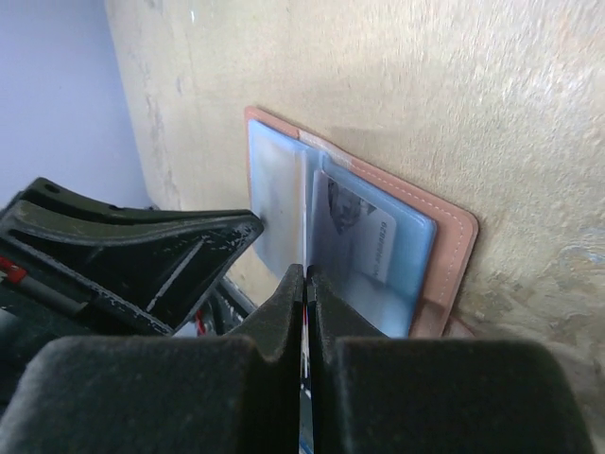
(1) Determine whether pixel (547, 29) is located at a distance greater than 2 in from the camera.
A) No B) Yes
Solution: B
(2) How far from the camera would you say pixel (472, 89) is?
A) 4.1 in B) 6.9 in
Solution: A
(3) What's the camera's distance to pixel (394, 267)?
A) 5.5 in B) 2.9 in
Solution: A
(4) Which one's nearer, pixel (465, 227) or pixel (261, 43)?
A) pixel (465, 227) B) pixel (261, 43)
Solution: A
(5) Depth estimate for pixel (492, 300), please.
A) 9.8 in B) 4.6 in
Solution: B
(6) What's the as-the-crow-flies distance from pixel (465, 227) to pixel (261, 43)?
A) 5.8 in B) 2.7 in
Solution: A
